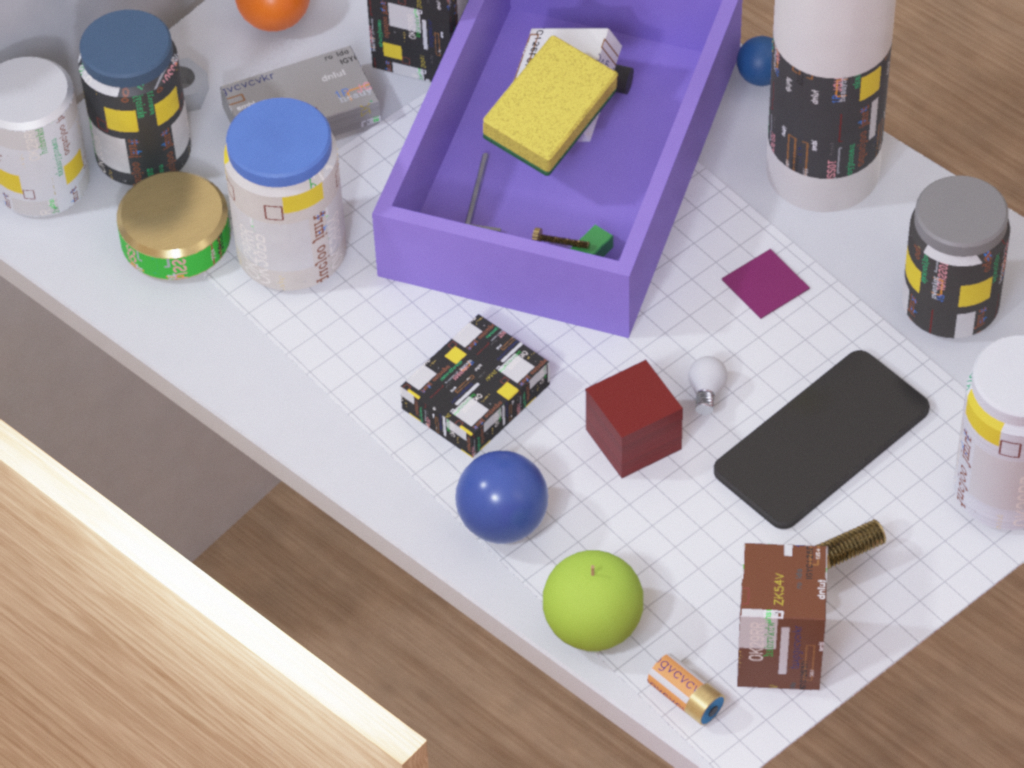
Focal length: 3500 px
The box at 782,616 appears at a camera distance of 2.36 meters.
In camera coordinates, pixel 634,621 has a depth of 2.43 meters.
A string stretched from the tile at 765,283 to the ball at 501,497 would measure 0.31 meters.
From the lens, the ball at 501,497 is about 2.47 meters away.
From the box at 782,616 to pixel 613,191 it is 0.47 meters.
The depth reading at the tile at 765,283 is 2.65 meters.
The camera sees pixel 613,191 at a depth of 2.70 meters.
